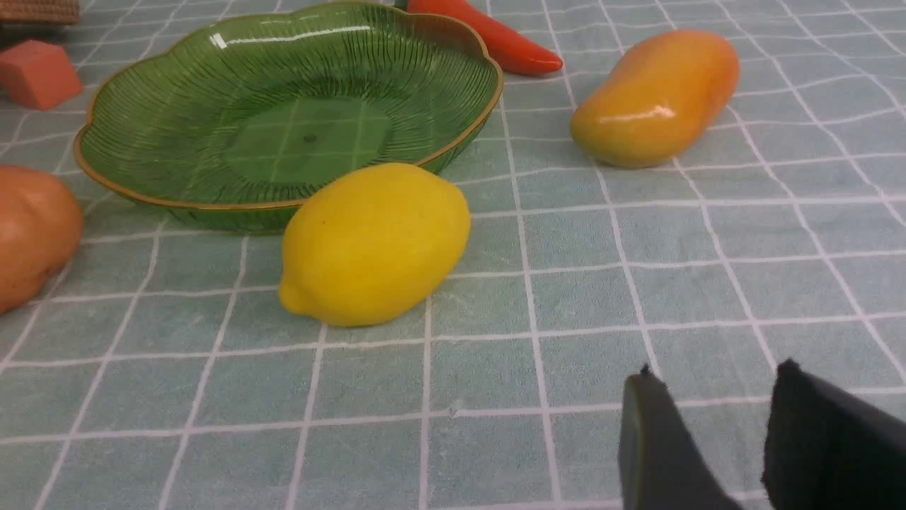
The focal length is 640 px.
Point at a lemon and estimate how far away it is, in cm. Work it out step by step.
Pixel: (374, 244)
Opposite edges: (282, 239), (464, 250)
Size in pixels = √((464 − 282)² + (250 − 239)²) = 182 px
Real size ≈ 7.7 cm
Depth = focal length × real size / size in pixels = 640 × 7.7 / 182 = 27.1 cm
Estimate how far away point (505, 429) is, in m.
0.25
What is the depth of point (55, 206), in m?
0.31
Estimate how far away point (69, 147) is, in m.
0.43
